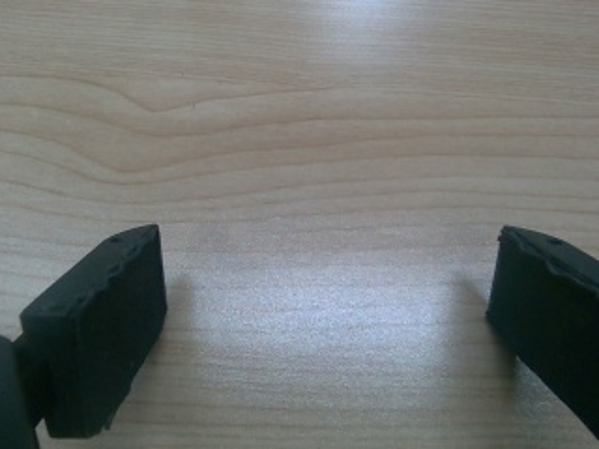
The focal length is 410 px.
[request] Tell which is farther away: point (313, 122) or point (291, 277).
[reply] point (313, 122)
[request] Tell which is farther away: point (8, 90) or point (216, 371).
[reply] point (8, 90)
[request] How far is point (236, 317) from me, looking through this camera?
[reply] 10.3 cm
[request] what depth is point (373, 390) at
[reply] 9.5 cm
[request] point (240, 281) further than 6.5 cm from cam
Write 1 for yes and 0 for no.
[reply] 1
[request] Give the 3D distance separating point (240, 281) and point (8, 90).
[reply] 11.0 cm
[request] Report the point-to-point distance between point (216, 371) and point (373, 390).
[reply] 3.8 cm
